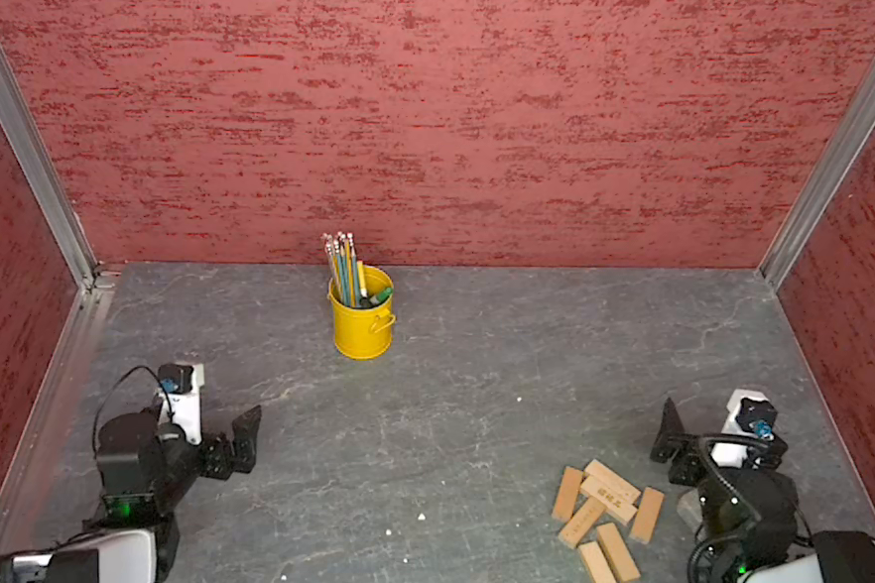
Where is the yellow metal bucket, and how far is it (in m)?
(362, 331), 1.060 m
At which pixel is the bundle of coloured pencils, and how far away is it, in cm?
(351, 281), 105.3 cm
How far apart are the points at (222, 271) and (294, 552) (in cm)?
52.9
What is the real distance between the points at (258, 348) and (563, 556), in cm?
54.9
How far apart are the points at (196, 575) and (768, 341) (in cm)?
93.0
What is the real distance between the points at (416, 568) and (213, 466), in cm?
28.4
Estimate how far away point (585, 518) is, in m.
0.939
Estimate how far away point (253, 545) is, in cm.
92.2
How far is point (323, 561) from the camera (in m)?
0.912
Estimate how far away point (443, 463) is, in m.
1.004
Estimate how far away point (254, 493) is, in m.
0.973
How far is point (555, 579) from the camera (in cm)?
90.1
